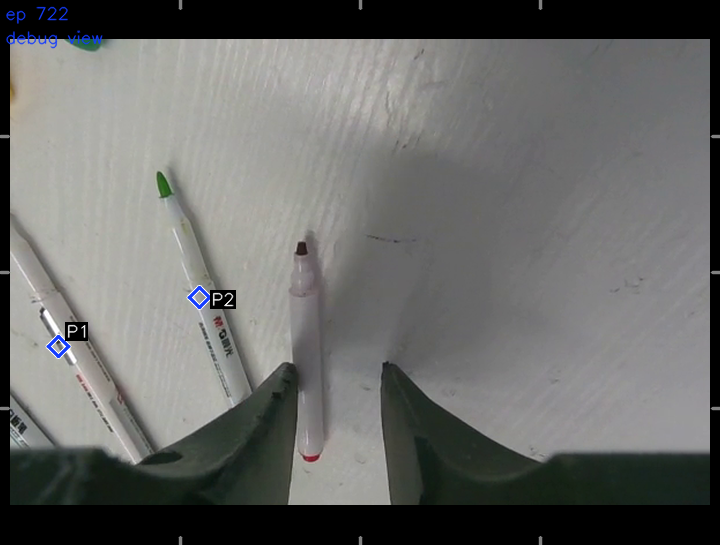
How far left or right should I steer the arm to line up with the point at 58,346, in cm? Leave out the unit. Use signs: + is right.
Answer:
-10.7
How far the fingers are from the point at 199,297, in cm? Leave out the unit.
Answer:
5.2
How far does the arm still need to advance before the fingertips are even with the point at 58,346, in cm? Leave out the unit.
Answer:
1.8
